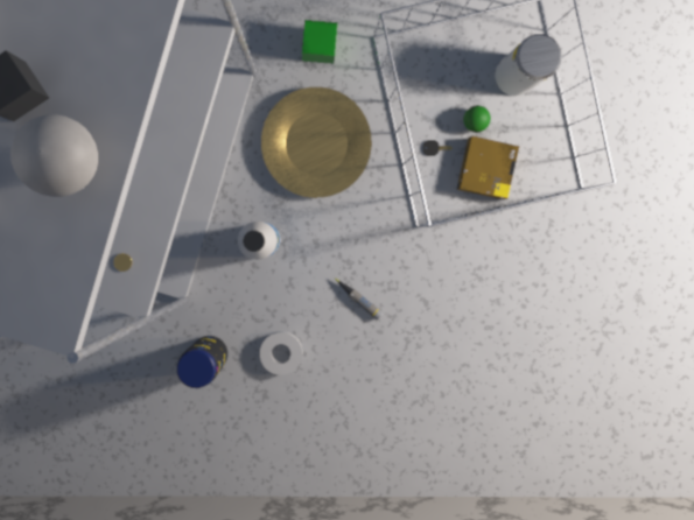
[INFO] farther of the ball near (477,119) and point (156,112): The ball near (477,119)
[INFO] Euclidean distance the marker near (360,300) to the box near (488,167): 290 mm
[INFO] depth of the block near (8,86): 525 mm
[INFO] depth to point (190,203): 1065 mm
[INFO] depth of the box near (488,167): 1073 mm
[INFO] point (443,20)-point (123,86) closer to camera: Point (123,86)
